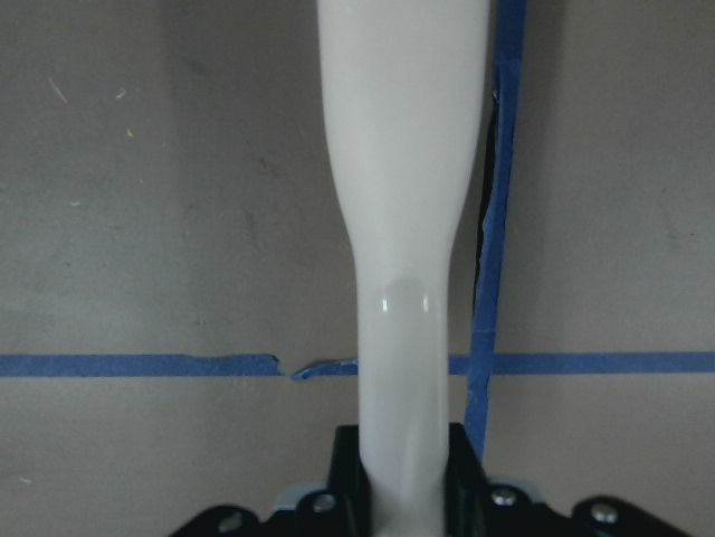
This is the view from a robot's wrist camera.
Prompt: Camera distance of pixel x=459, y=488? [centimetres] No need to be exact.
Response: 12 centimetres

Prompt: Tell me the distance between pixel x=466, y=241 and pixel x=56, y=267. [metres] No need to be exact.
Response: 0.16 metres

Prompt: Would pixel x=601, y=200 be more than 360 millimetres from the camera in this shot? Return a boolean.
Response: False

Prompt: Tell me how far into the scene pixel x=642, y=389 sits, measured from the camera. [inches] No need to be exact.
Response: 9 inches

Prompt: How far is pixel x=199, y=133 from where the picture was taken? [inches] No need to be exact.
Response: 7 inches

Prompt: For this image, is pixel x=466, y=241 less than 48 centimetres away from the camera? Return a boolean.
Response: True

